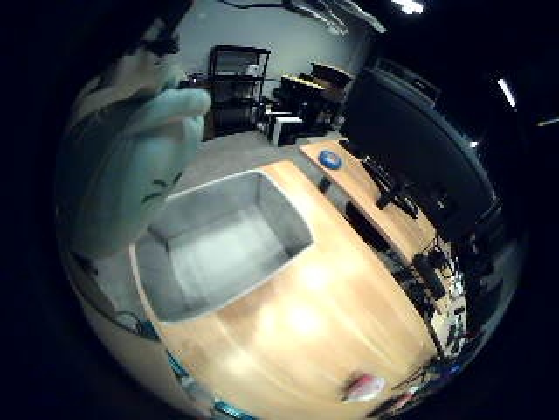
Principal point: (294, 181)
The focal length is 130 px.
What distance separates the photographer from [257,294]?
11.30 inches

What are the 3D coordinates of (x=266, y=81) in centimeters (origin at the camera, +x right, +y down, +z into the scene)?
(-49.5, -223.1, 204.7)

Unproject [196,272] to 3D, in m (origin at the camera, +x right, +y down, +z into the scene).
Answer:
(-0.252, 0.204, 0.266)

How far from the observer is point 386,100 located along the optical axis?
16.13 inches

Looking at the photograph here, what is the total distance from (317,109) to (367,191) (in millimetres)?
2424

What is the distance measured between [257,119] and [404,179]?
2544 mm

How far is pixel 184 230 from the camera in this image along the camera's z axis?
30.5 centimetres

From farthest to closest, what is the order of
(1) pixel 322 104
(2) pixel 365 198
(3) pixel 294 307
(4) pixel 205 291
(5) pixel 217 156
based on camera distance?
(1) pixel 322 104 → (5) pixel 217 156 → (2) pixel 365 198 → (3) pixel 294 307 → (4) pixel 205 291

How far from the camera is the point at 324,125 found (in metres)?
2.90

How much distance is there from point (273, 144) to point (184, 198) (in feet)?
7.00

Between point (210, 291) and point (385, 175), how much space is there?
94.9cm

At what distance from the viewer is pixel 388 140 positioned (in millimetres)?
478

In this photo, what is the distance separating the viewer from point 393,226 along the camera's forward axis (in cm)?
48.0

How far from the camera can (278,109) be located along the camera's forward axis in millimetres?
2090

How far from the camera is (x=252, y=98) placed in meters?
2.00

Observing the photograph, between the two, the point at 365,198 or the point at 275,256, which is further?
the point at 365,198

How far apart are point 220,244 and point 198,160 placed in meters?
1.74

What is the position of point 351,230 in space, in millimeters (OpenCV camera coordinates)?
(247, 144, 500)

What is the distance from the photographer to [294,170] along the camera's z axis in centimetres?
63.5

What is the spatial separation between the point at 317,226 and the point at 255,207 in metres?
0.23

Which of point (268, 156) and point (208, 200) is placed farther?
point (268, 156)

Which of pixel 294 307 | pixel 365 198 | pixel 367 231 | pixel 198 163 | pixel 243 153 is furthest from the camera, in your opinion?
pixel 243 153

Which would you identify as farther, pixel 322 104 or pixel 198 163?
pixel 322 104
